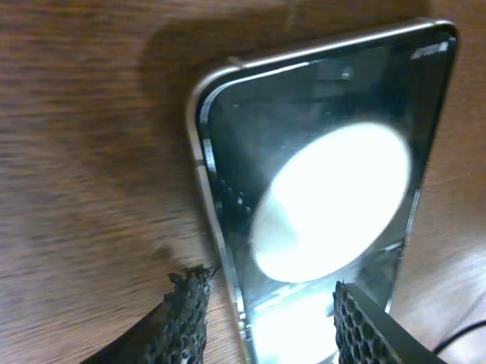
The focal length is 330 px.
In tool coordinates, the vertical delta from the gripper's pointing axis to the phone is 0.053 metres up.
The phone appears at a camera distance of 0.073 metres.
The sideways correction needed to align the end effector with the phone is 0.009 metres right.
